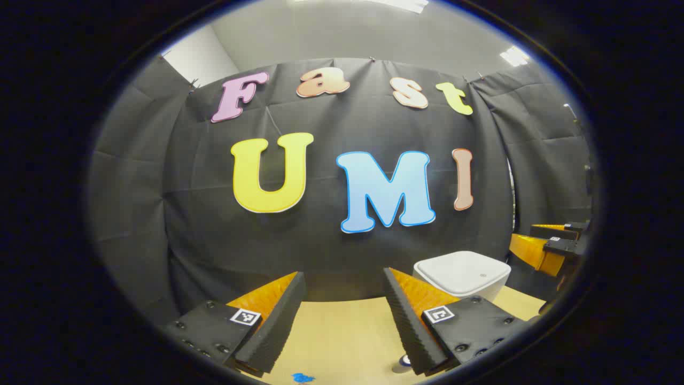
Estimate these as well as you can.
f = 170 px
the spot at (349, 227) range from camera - 59.8 cm.
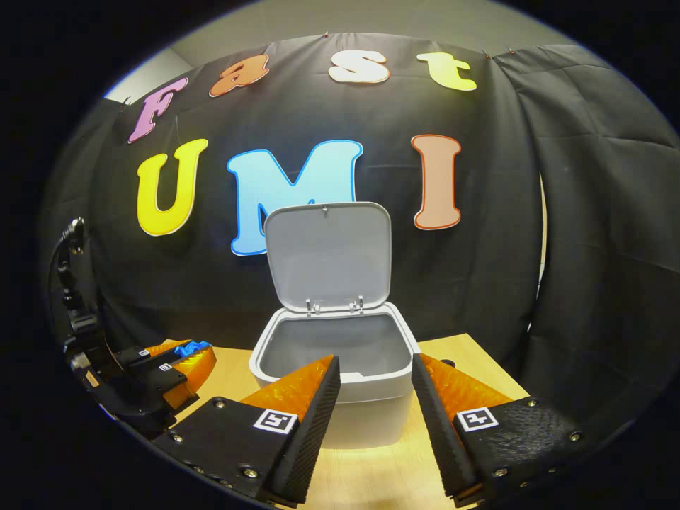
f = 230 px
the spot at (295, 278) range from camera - 35.8 cm.
